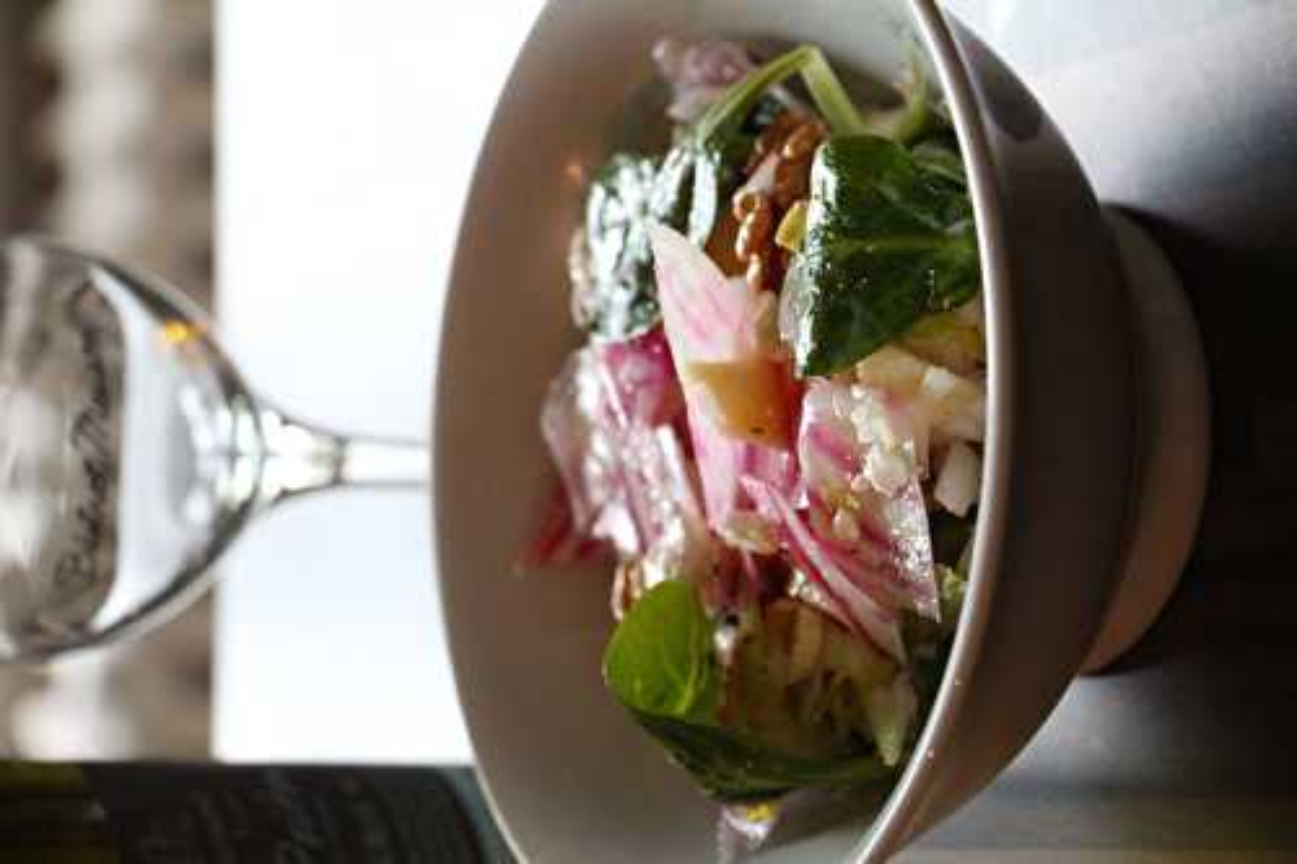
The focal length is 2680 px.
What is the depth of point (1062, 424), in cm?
33.9
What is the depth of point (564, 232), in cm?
46.1
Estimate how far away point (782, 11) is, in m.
0.424
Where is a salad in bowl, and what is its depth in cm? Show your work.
Position in the image: (771, 421)
Edges: (763, 826), (779, 55)
Apparent size = √((779 - 763)² + (826 - 55)²) = 771 px
Physical size ≈ 11.5 cm
Depth = focal length · physical size / apparent size = 2680 · 11.5 / 771 = 40.0 cm
